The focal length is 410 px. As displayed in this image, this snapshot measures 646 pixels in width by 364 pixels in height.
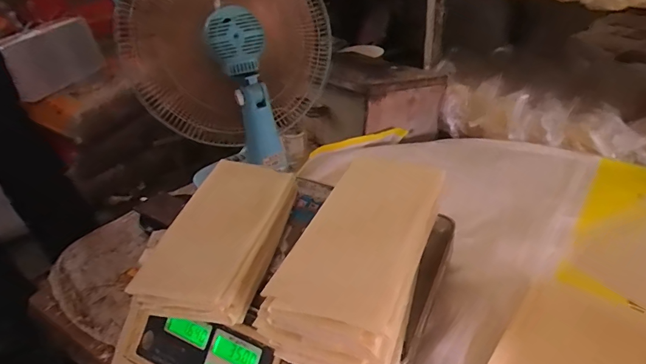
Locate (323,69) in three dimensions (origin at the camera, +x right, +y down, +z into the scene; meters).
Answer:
(0.002, -0.250, 0.902)

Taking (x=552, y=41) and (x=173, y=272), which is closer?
(x=173, y=272)

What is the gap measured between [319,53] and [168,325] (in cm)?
62.3

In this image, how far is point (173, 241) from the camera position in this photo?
19.37 inches

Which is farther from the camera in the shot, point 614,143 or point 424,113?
point 424,113

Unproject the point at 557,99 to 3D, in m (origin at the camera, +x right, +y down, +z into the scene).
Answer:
(0.490, -0.172, 0.852)

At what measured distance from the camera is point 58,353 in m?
0.946

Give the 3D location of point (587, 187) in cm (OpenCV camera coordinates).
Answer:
(46.0, 0.9, 70.8)

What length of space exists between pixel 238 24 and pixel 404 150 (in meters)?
0.435

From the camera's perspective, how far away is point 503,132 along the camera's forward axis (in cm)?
90.8

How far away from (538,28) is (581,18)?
103 mm

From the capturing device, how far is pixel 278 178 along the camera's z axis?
601mm

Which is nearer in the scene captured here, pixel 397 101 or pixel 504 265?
pixel 504 265

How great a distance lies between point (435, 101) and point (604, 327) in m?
0.639

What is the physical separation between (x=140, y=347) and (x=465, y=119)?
2.814ft

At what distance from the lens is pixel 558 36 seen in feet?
3.720

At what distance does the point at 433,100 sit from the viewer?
100.5 cm

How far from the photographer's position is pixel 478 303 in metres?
0.533

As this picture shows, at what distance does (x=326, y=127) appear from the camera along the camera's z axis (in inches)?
46.86

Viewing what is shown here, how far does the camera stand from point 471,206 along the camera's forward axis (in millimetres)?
697

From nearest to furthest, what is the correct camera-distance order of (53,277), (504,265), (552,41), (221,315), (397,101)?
(221,315)
(504,265)
(53,277)
(397,101)
(552,41)

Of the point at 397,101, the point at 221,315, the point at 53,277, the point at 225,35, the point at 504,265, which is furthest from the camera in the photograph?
the point at 397,101

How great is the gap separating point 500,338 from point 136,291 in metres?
0.425
